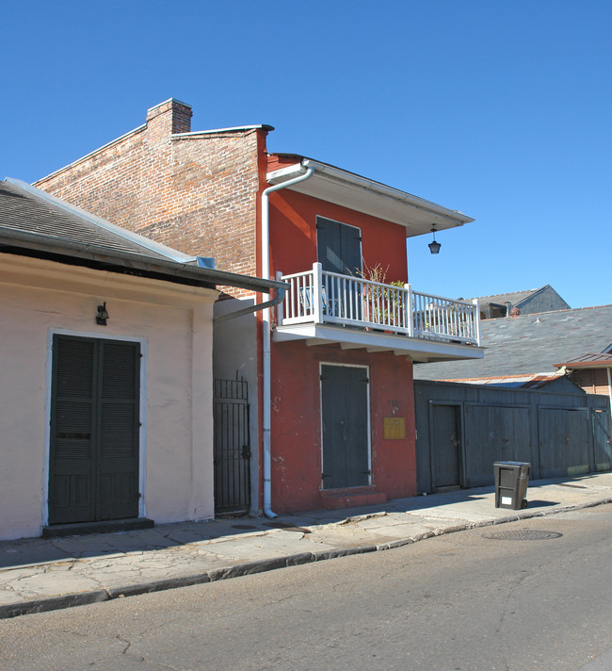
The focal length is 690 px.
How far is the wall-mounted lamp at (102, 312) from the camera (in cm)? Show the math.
Opposite edges: (104, 301), (100, 325)
Actual size ≈ 34.8 cm
Apparent size = √((104 − 100)² + (325 − 301)²) = 24 px
Distance from the camera = focal length × actual size / apparent size = 690 × 34.8 / 24 = 1000.5 cm
